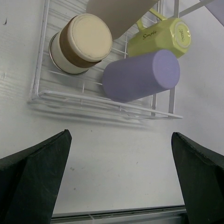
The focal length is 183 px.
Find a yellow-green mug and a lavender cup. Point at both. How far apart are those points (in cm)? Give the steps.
Yellow-green mug: at (163, 37), depth ≈ 31.6 cm
Lavender cup: at (140, 76), depth ≈ 27.6 cm
Offset in the image plane ≈ 8.6 cm
Depth offset = 31.6 − 27.6 = 4.0 cm
Straight-line distance = √(offset in the image plane² + depth offset²) = √(8.6² + 4.0²) = 9.5 cm
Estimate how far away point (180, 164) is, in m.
0.125
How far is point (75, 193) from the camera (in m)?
0.361
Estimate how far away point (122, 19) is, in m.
0.306
